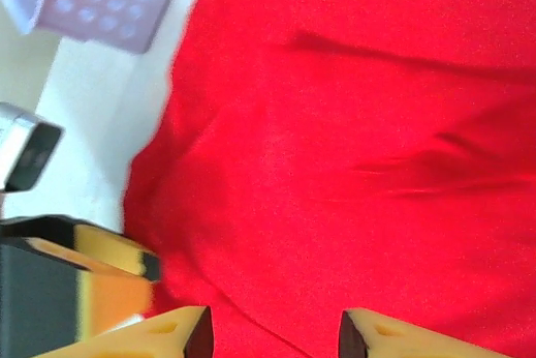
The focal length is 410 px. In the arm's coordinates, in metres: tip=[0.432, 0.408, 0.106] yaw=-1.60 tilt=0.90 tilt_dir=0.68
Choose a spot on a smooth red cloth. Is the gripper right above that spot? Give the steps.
Smooth red cloth: at (379, 139)
Where the gripper would land: (408, 298)
Error right in the picture ≈ -0.008 m
Error up in the picture ≈ 0.063 m
Picture right, in the arm's axes = (cos(yaw), sin(yaw)) = (cos(-1.60), sin(-1.60)) = (-0.029, -1.000)
Picture up, in the arm's axes = (-sin(yaw), cos(yaw)) = (1.000, -0.029)
Move = error right × picture right + error up × picture up = -0.008 × (-0.029, -1.000) + 0.063 × (1.000, -0.029) = (0.063, 0.006) m
Goal = tip + move = (0.432, 0.408) + (0.063, 0.006) = (0.495, 0.414) m
Length of the move = √(0.063² + 0.006²) = 0.063 m
Lined up (within 0.02 m)? 0.063 ≥ 0.02, so no
